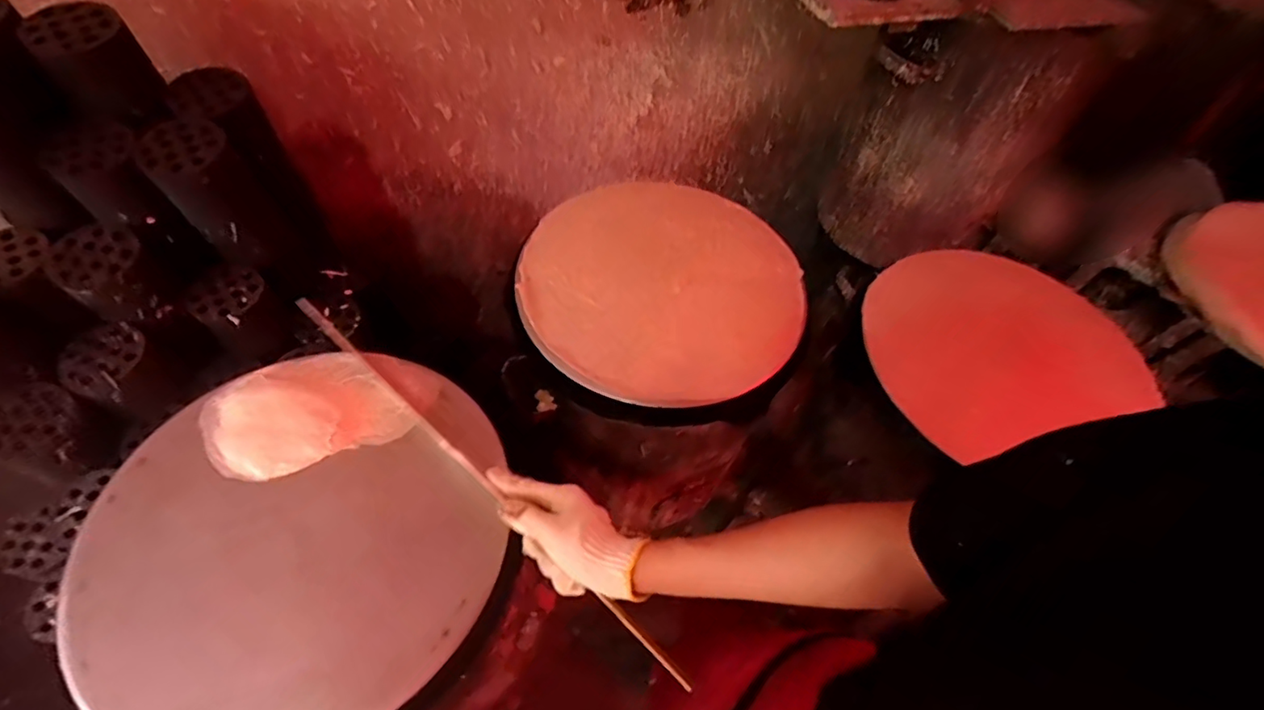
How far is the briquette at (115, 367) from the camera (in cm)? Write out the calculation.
Edge pixels: (69, 342), (182, 398)
True size ≈ 16.6 cm
Apparent size = √((182 − 69)² + (398 − 342)²) = 126 px
Focal length ≈ 560 px
Distance = focal length × true size / apparent size = 560 × 16.6 / 126 = 73.8 cm
